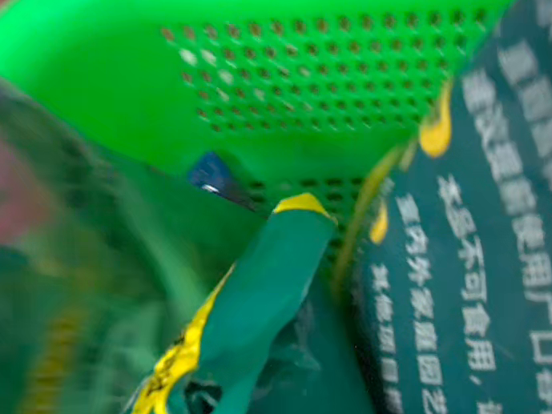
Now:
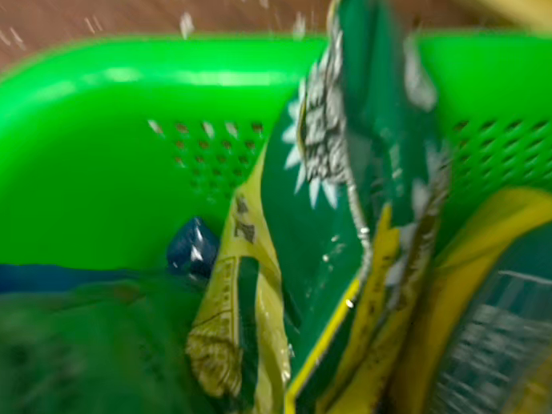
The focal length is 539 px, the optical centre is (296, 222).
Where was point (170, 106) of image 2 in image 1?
[180, 13]
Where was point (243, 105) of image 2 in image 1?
[239, 1]
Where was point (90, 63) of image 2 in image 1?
out of view
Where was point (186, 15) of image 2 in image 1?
out of view
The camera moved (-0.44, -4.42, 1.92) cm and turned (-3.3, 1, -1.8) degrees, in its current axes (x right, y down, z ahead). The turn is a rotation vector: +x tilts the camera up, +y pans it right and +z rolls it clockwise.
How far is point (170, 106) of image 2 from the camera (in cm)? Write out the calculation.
Match in image 1: (180, 13)
Lens distortion: small, but non-square pixels can throw off triangulation
Depth ≈ 14.3 cm
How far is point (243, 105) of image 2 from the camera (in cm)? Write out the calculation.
Match in image 1: (239, 1)
Lens distortion: small, but non-square pixels can throw off triangulation
Depth ≈ 14.2 cm
